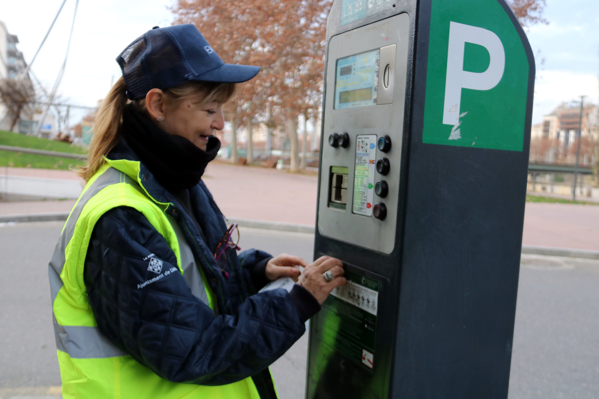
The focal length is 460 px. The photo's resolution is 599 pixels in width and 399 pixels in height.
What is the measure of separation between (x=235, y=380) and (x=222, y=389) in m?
0.12

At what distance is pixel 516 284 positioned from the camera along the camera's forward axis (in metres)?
1.65

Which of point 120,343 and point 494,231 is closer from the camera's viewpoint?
point 120,343

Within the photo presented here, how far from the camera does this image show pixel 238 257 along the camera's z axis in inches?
68.9

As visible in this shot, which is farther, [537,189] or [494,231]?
[537,189]

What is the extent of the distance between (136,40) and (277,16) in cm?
1667

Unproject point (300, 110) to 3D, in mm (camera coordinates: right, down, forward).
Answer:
(55, -3676, 19141)

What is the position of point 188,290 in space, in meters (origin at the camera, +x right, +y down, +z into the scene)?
(-0.27, 0.22, 1.13)

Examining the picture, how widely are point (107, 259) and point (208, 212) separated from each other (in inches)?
17.8

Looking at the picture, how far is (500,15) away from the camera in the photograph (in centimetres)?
150

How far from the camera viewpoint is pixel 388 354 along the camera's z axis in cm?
149

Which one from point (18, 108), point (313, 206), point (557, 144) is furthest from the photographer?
point (557, 144)

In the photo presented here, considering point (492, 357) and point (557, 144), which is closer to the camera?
point (492, 357)

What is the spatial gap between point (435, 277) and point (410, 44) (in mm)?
731

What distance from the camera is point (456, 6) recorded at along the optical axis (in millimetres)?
1437

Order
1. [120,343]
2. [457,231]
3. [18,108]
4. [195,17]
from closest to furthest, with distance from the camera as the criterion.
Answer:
[120,343], [457,231], [195,17], [18,108]

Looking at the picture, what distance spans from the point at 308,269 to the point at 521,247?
28.8 inches

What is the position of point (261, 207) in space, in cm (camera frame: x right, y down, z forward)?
(-78, 16, 942)

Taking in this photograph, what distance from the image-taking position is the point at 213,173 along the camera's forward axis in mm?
16453

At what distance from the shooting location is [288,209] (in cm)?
932

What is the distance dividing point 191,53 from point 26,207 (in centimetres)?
807

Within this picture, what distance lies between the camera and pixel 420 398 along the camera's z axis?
60.0 inches

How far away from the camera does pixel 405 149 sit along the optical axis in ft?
4.62
